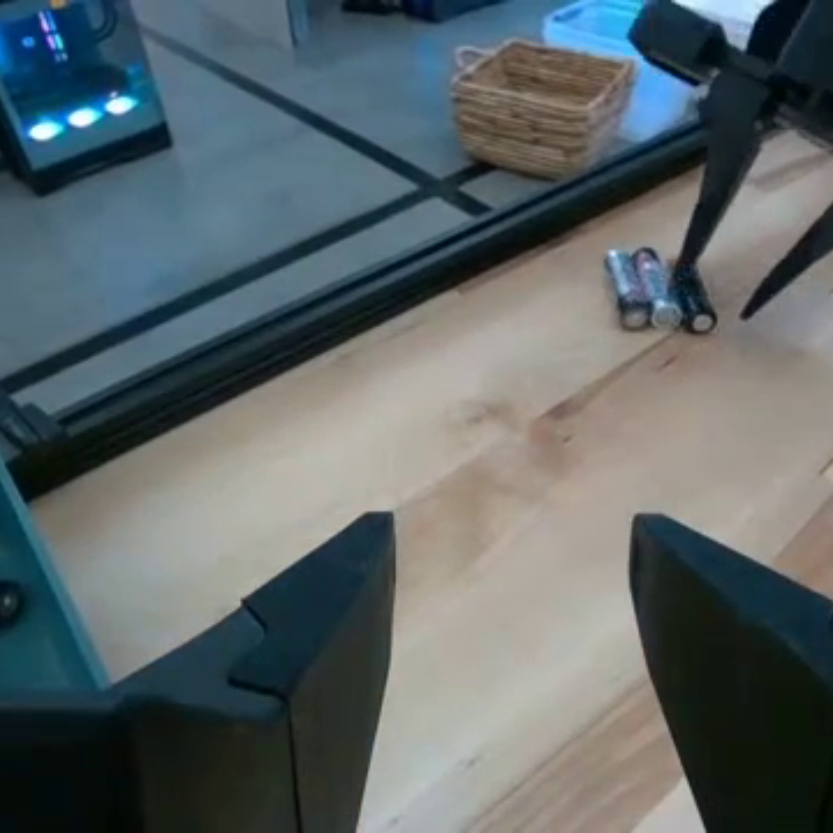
Prompt: Estimate how far the battery at x=632, y=297 sits to the left or right of the gripper tips. I need it in cm. Return JSON. Use signs: + is right.
Response: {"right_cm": 7.6}

Prompt: Is the gripper going to be short of the battery at x=632, y=297 even after moving 36 cm in the direction it points? Return JSON.
Response: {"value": false}

